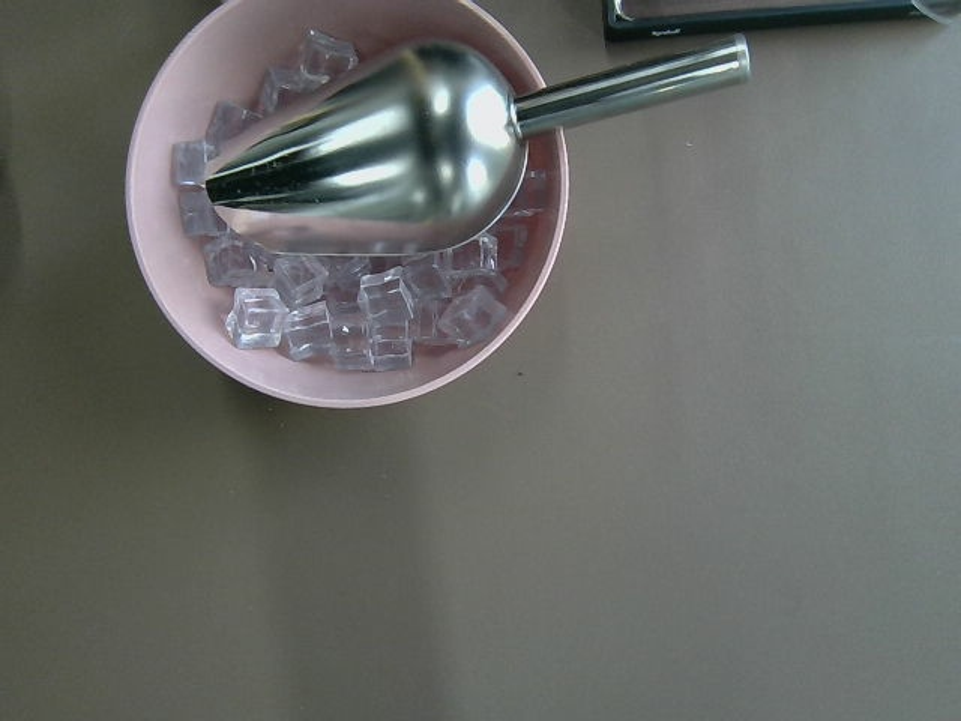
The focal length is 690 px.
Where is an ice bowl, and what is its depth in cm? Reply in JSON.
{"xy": [248, 36], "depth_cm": 33.2}
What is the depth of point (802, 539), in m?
0.398
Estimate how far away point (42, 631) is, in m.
0.411
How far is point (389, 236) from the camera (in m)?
0.322
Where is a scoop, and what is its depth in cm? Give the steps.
Pixel: (401, 161)
Edges: (433, 41), (517, 189)
Size in pixels = √((517 − 433)² + (189 − 41)²) = 170 px
Real size ≈ 7.2 cm
Distance = focal length × real size / size in pixels = 690 × 7.2 / 170 = 29.2 cm
